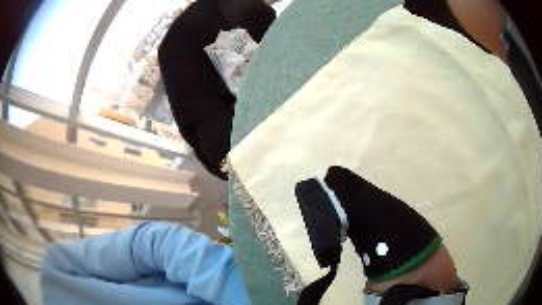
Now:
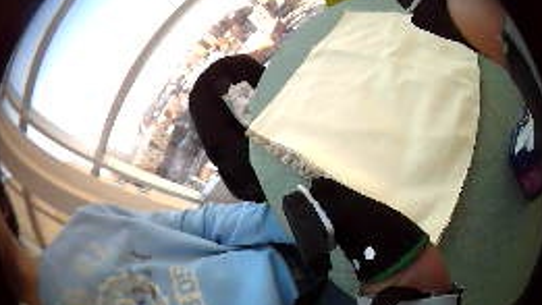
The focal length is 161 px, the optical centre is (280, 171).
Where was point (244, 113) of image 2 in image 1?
[234, 75]
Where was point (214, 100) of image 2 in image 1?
[195, 55]
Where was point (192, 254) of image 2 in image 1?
out of view
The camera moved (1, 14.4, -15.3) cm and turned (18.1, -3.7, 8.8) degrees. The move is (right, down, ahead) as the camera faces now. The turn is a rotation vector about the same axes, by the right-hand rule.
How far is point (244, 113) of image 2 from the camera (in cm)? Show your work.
Match in image 1: (234, 75)
Lens distortion: too large to triangulate
Depth ≈ 73.9 cm
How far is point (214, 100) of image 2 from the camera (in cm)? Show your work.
Match in image 1: (195, 55)
Lens distortion: too large to triangulate
Depth ≈ 63.7 cm
